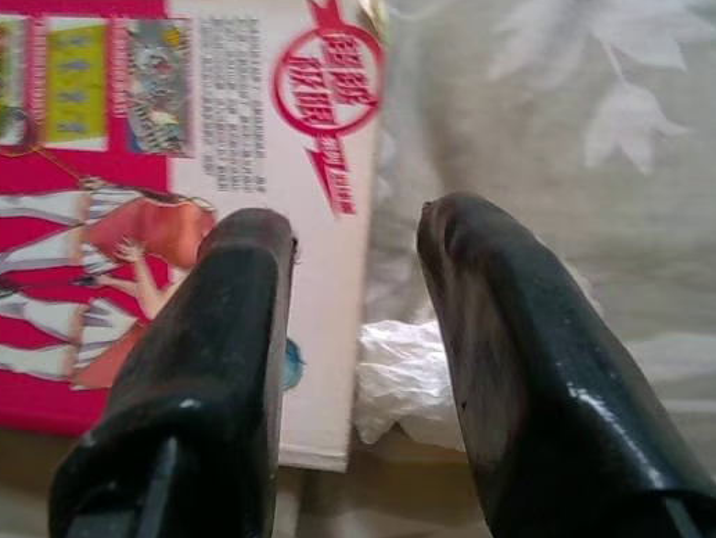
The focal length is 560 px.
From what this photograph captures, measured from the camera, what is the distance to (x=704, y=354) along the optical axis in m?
0.166

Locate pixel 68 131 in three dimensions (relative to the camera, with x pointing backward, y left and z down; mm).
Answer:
(-184, 97, -46)

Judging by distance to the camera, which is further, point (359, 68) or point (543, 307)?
point (359, 68)

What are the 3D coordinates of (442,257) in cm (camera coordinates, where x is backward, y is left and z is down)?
(-9.8, -1.5, -0.2)

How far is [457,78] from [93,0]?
0.426 feet

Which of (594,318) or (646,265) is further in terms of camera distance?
(646,265)

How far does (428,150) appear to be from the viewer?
0.186m

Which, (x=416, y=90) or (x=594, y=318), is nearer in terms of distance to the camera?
(x=594, y=318)

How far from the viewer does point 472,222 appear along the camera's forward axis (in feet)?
0.289

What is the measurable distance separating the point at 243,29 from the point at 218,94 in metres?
0.024

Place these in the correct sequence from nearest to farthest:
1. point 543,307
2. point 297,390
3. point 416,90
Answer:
point 543,307 → point 297,390 → point 416,90

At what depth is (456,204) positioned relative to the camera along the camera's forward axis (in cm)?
9.9

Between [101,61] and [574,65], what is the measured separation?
160mm

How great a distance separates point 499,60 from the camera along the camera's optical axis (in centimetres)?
19.0

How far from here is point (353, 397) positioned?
0.532 ft

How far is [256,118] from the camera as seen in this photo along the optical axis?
7.02 inches

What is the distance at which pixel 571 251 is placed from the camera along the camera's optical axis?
0.175 meters

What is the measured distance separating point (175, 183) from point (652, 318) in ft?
0.507

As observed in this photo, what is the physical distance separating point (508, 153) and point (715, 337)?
8.4 cm

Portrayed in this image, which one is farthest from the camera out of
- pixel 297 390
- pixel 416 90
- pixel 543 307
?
pixel 416 90

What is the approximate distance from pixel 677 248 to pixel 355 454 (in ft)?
0.391

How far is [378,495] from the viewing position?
17.6cm

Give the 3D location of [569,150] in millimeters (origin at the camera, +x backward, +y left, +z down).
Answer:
(-182, -69, -39)
